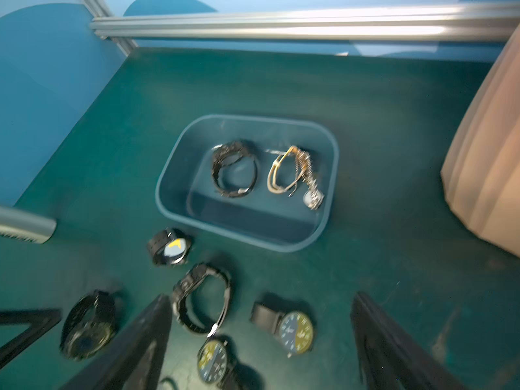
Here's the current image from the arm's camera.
Which direction of camera yaw, right or left, would take the black-strap watch @ x=90, y=327 farther from the middle of the image?
=> right
Suppose the robot is aiming for the black-strap watch @ x=90, y=327 but is positioned above the black round-dial watch @ x=215, y=360 by mistake. To fix this, should it move left or right?
=> left
If you push the black round-dial watch @ x=215, y=360 sideways from its right side, as seen from the camera, does it move away from the gripper or toward the gripper?
=> away from the gripper
